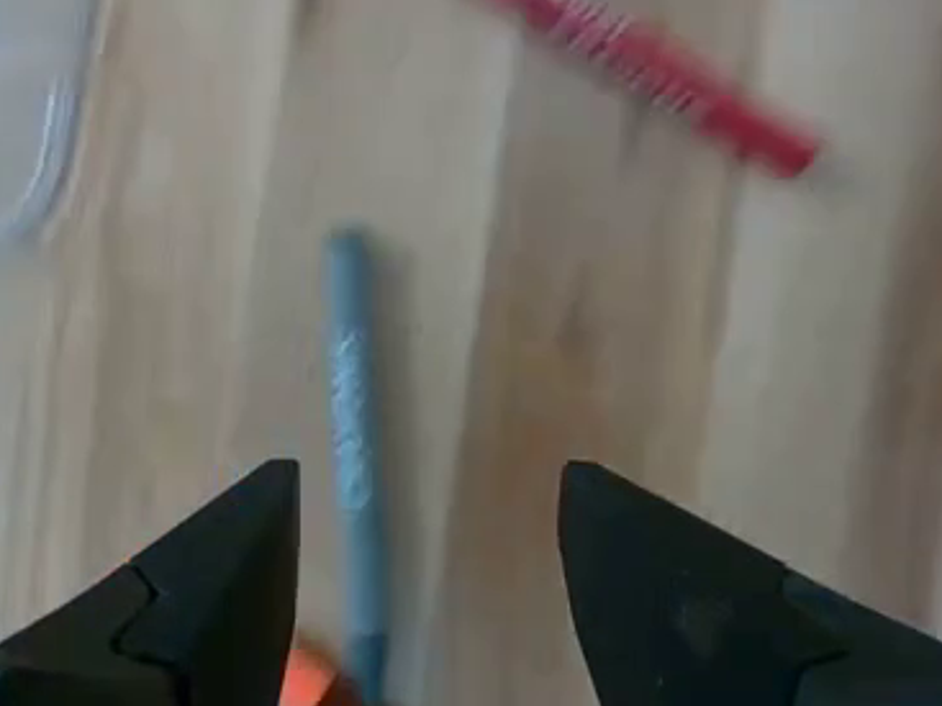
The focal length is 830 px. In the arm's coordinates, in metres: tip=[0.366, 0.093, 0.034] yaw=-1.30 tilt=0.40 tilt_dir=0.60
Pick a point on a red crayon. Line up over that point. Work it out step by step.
Red crayon: pixel (607, 34)
Where the gripper would land: (458, 469)
Gap right in the image: about 0.027 m
Gap up in the image: about 0.080 m
Image right, in the arm's axes = (cos(yaw), sin(yaw)) = (cos(-1.30), sin(-1.30)) = (0.267, -0.964)
Image up, in the arm's axes = (-sin(yaw), cos(yaw)) = (0.964, 0.267)
Move = gap right * image right + gap up * image up = 0.027 * (0.267, -0.964) + 0.080 * (0.964, 0.267) = (0.084, -0.005) m
Target = tip + move = (0.366, 0.093) + (0.084, -0.005) = (0.450, 0.088) m
Distance to move = sqrt(0.084^2 + (-0.005)^2) = 0.084 m
Already lined up (within 0.02 m)? 0.084 >= 0.02, so no
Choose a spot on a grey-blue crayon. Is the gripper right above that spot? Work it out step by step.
Grey-blue crayon: pixel (355, 460)
Where the gripper would land: (458, 469)
Gap right in the image: about -0.019 m
Gap up in the image: about 0.001 m
Image right, in the arm's axes = (cos(yaw), sin(yaw)) = (cos(-1.30), sin(-1.30)) = (0.267, -0.964)
Image up, in the arm's axes = (-sin(yaw), cos(yaw)) = (0.964, 0.267)
Move = gap right * image right + gap up * image up = -0.019 * (0.267, -0.964) + 0.001 * (0.964, 0.267) = (-0.004, 0.019) m
Target = tip + move = (0.366, 0.093) + (-0.004, 0.019) = (0.362, 0.112) m
Distance to move = sqrt((-0.004)^2 + 0.019^2) = 0.019 m
Lined up (within 0.02 m)? 0.019 < 0.02, so yes
